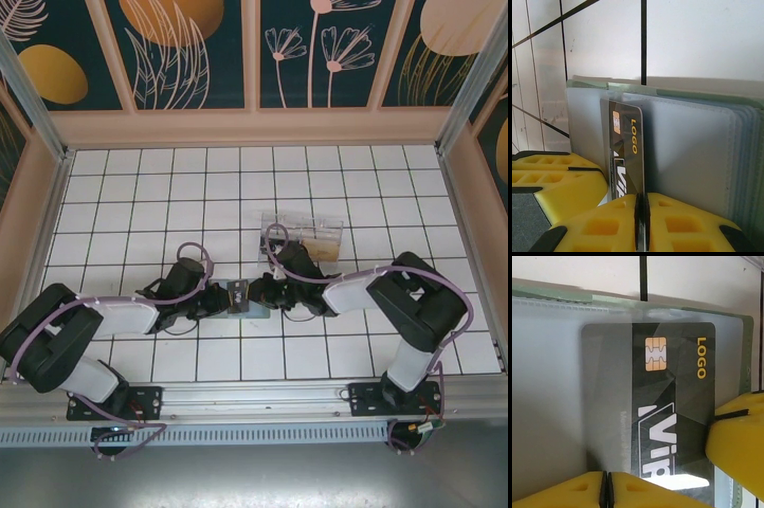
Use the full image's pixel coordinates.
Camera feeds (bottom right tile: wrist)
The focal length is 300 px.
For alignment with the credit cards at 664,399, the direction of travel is right.
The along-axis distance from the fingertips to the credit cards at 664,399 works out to 19 mm.
